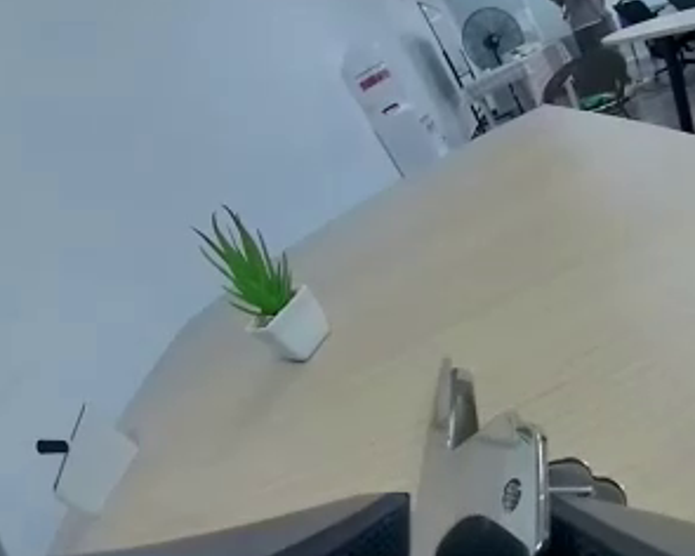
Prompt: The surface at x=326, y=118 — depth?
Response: 194.8 cm

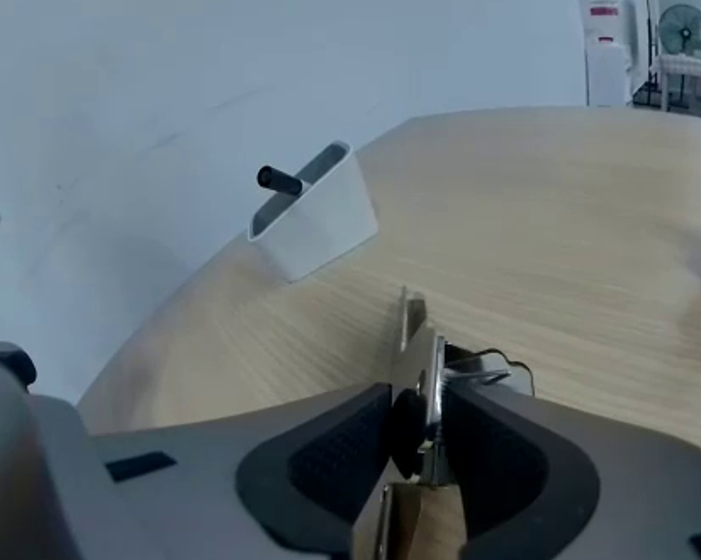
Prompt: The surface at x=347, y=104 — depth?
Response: 60.4 cm

